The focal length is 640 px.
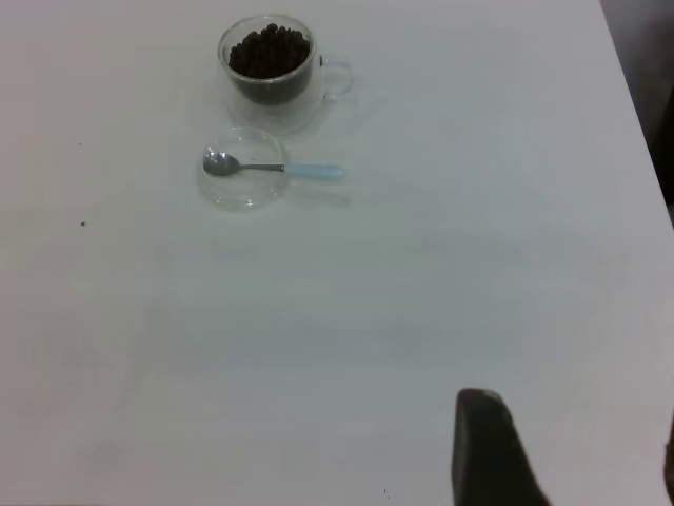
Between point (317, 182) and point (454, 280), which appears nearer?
point (454, 280)

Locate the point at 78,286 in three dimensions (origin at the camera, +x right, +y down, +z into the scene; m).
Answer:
(-0.205, 0.022, 0.524)

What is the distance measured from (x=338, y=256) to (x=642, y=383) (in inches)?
9.60

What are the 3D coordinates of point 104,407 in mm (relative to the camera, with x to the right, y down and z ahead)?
(-166, 109, 472)

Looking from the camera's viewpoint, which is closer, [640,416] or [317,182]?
[640,416]

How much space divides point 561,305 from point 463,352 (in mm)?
87

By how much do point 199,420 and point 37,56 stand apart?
433mm

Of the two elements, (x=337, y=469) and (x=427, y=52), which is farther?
(x=427, y=52)

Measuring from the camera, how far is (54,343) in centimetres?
50.0

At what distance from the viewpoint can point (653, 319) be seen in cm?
48.7

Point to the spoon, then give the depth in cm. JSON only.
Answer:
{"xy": [314, 170], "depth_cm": 57.4}

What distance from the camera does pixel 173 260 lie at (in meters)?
0.53

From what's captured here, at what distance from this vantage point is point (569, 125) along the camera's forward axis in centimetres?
58.6

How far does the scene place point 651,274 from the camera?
50.6 centimetres

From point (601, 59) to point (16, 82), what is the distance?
0.58 meters

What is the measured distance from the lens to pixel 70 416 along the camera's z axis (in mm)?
470

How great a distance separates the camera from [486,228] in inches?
21.06

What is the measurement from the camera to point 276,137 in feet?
1.96
